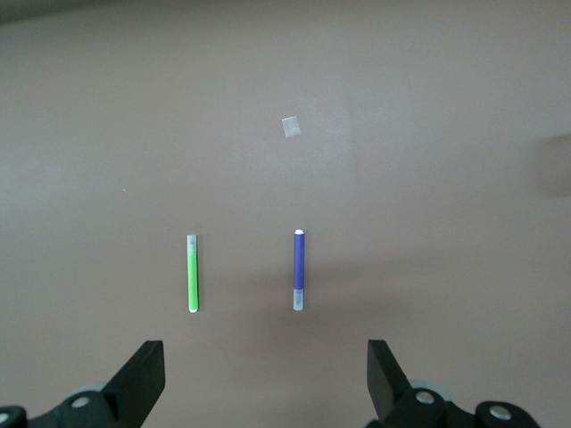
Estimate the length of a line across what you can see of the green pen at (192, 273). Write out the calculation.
Actual size ~ 13.2 cm
Edges: (192, 234), (193, 312)
Size in pixels = sqrt((193 - 192)**2 + (312 - 234)**2) = 78 px
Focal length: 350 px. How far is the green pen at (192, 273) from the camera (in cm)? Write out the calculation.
Depth = focal length * actual size / size in pixels = 350 * 13.2 / 78 = 59.2 cm
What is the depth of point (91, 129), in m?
0.576
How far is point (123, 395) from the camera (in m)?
0.114
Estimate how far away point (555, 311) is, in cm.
53.0
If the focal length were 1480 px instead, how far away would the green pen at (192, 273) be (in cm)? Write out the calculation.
Depth = focal length * actual size / size in pixels = 1480 * 13.2 / 78 = 250.5 cm
